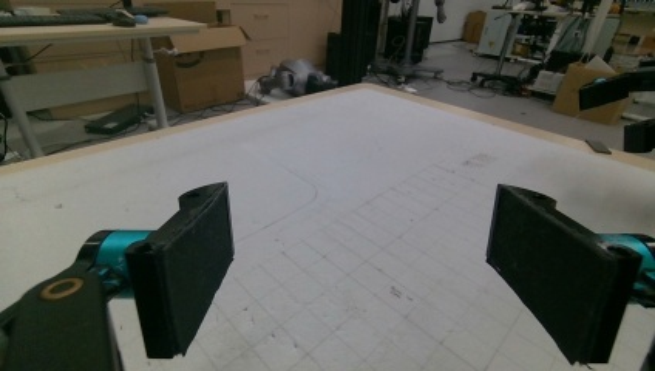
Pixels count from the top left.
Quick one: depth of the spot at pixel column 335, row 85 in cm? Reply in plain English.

248.2cm from the camera.

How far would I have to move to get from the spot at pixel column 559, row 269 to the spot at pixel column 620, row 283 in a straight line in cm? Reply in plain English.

About 1.2cm, straight-line.

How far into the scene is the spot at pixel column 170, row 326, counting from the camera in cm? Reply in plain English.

Estimated at 6.8cm.

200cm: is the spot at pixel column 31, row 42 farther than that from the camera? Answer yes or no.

No.

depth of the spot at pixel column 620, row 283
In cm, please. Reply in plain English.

6.2cm from the camera.

